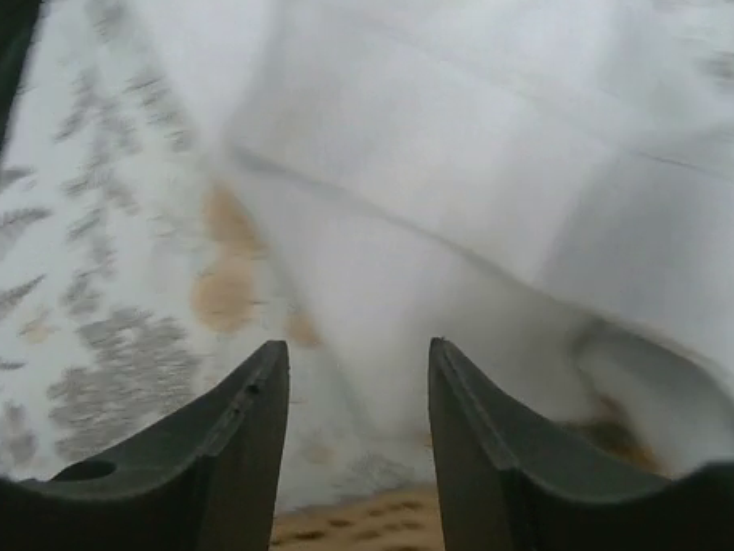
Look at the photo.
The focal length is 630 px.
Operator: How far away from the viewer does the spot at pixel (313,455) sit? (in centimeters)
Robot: It's roughly 28.4 cm from the lens.
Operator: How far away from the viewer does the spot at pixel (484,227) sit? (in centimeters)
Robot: It's roughly 26.7 cm from the lens.
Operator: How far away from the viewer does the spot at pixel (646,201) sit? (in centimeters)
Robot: It's roughly 23.9 cm from the lens.
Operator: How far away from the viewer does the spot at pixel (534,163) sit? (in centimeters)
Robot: It's roughly 26.3 cm from the lens.
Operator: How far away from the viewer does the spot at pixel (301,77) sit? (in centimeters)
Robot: It's roughly 26.6 cm from the lens.
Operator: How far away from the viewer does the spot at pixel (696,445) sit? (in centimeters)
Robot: It's roughly 19.7 cm from the lens.
